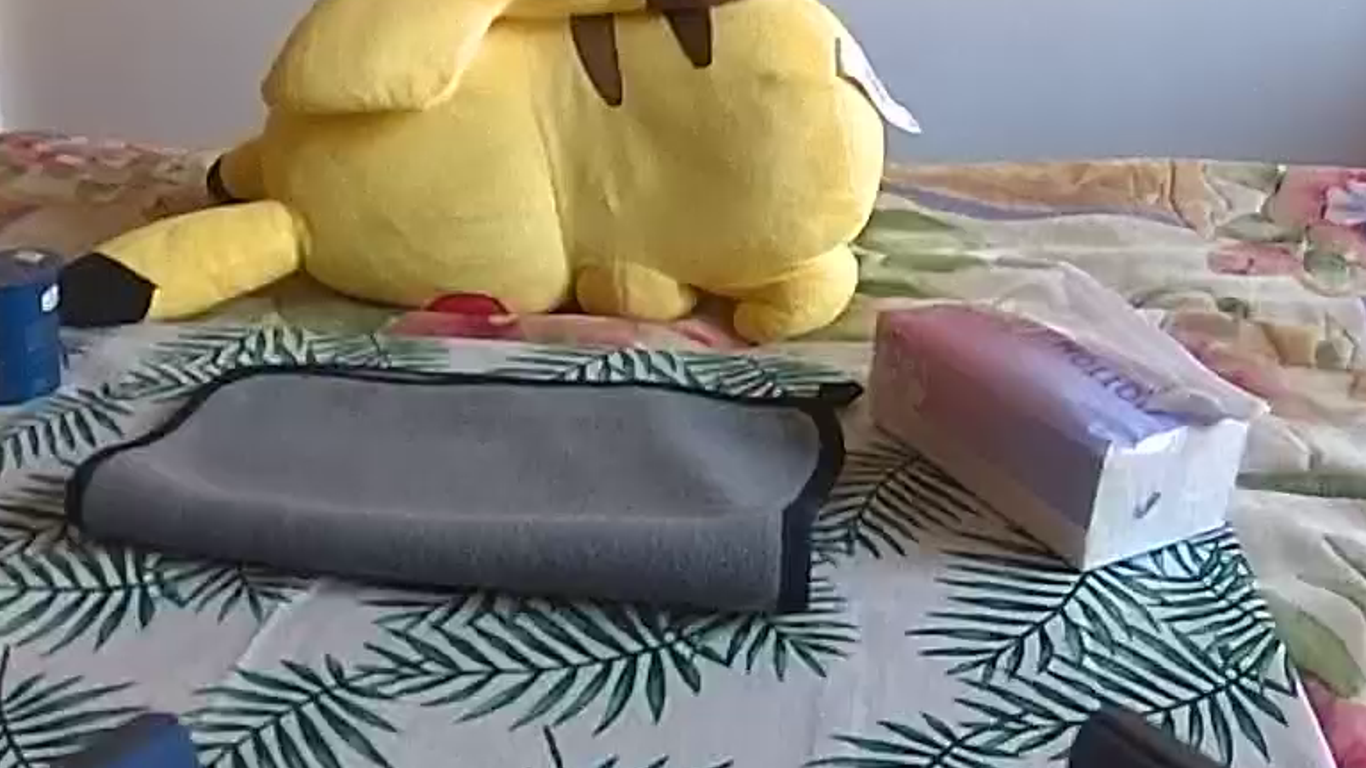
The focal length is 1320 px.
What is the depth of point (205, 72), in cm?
188.9
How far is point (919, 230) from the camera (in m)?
0.912
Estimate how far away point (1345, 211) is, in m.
0.919
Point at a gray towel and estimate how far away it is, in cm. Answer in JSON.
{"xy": [510, 485], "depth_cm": 52.6}
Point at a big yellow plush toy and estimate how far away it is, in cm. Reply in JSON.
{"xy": [618, 130], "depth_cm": 75.7}
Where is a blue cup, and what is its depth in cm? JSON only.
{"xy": [6, 300], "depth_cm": 60.1}
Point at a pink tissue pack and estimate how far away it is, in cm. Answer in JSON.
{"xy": [1103, 437], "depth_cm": 47.1}
